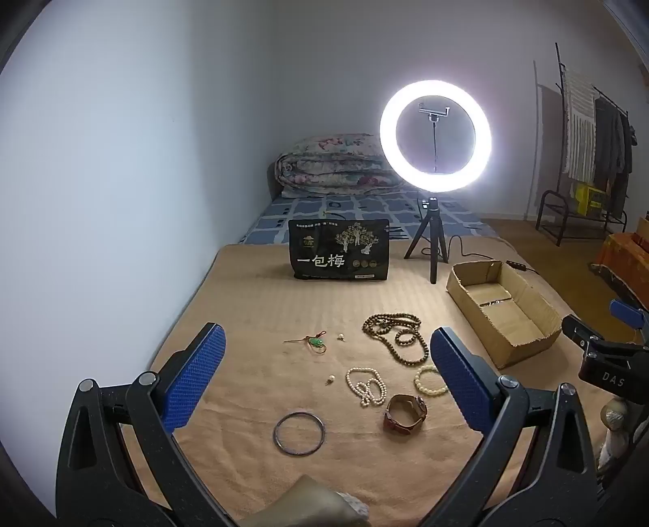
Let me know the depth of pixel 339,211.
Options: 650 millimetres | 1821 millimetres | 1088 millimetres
1088 millimetres
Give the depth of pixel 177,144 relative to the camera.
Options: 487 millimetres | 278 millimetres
487 millimetres
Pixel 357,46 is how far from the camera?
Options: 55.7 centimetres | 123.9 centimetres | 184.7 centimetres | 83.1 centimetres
123.9 centimetres
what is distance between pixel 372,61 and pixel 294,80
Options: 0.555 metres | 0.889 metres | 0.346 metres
0.555 metres
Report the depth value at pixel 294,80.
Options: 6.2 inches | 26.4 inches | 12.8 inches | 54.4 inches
54.4 inches
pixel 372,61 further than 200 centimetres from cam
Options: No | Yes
No
